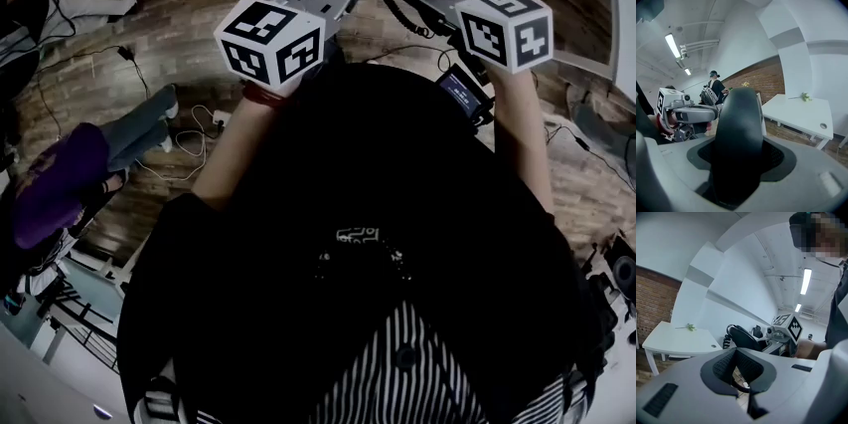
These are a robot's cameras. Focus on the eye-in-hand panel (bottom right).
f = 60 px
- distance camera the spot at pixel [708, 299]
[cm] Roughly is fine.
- 93 cm
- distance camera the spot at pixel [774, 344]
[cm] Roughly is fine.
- 16 cm
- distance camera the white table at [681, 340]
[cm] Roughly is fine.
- 45 cm
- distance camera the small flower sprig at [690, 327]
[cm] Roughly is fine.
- 73 cm
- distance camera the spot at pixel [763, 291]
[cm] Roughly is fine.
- 203 cm
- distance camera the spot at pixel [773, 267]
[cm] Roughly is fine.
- 155 cm
